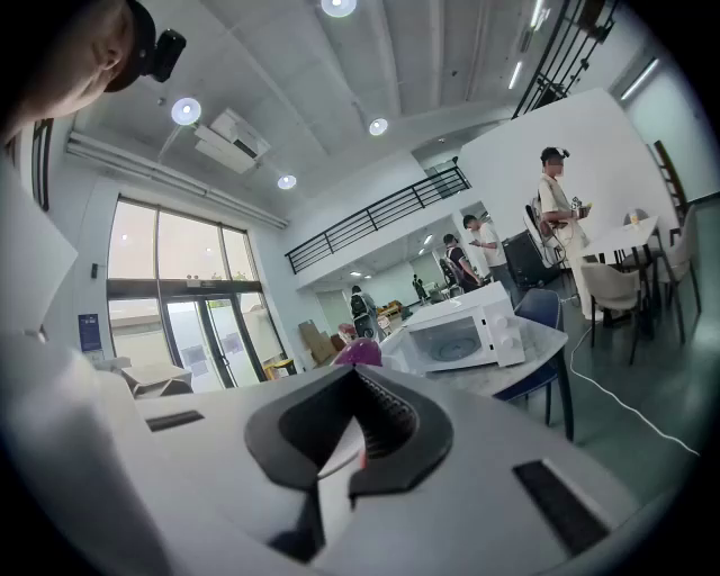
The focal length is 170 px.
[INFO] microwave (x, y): (461, 336)
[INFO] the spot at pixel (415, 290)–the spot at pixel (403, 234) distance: 2.2 meters.
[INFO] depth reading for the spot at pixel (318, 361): 4.5 meters.
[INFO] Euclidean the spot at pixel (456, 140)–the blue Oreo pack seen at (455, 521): Not found.
